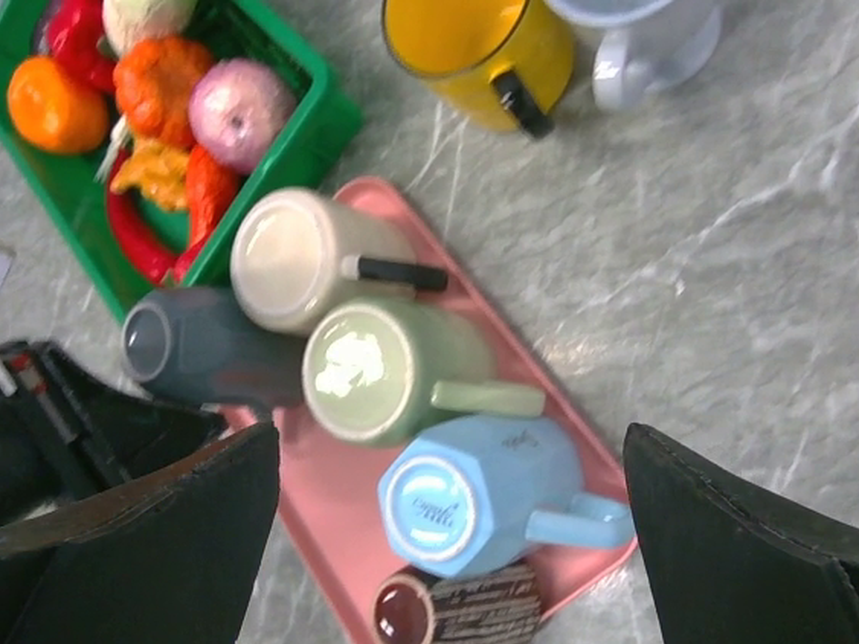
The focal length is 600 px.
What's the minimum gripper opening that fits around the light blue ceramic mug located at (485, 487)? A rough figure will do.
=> 70 mm
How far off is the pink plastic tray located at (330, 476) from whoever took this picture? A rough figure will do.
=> 432 mm
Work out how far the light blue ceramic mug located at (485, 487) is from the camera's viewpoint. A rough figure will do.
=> 261 mm
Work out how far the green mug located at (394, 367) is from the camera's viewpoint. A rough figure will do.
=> 307 mm
